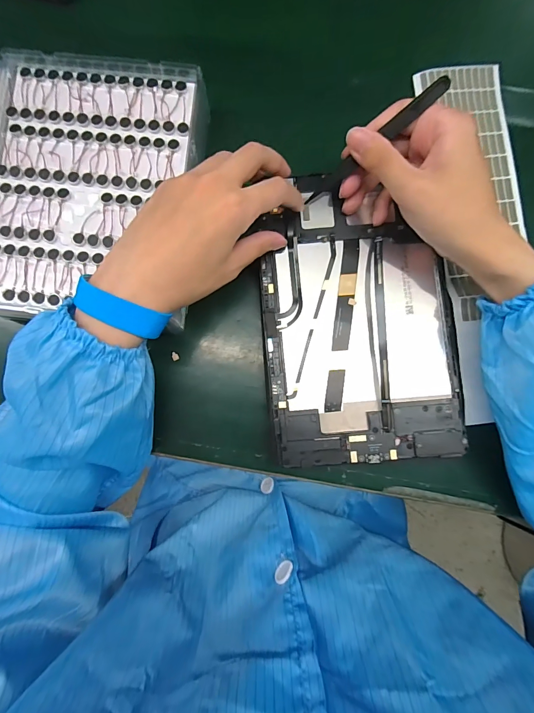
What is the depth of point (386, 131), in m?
0.250
